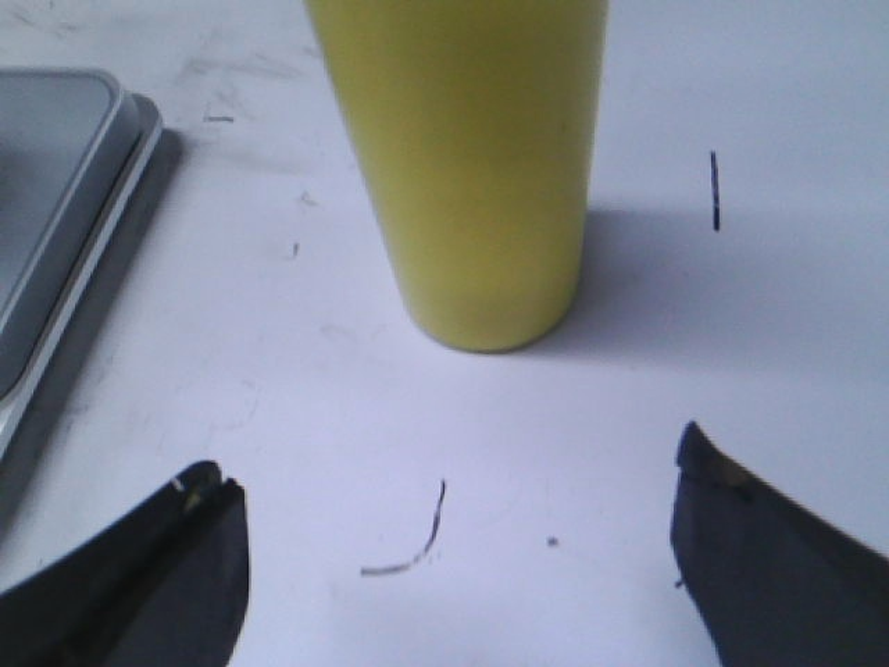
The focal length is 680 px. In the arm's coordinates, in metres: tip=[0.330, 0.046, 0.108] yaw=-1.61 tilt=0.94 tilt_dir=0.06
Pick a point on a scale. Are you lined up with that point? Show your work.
Scale: pixel (78, 138)
Going straight down, the gripper lands at: (502, 608)
Offset right in the image ~ -0.144 m
Offset up in the image ~ 0.161 m
Image right, in the arm's axes = (cos(yaw), sin(yaw)) = (cos(-1.61), sin(-1.61)) = (-0.039, -0.999)
Image up, in the arm's axes = (-sin(yaw), cos(yaw)) = (0.999, -0.039)
Move = offset right * image right + offset up * image up = -0.144 * (-0.039, -0.999) + 0.161 * (0.999, -0.039) = (0.166, 0.138) m
New position = tip + move = (0.330, 0.046) + (0.166, 0.138) = (0.496, 0.184) m
Distance to move = sqrt(0.166**2 + 0.138**2) = 0.216 m
Lined up (within 0.02 m)? 0.216 >= 0.02, so no
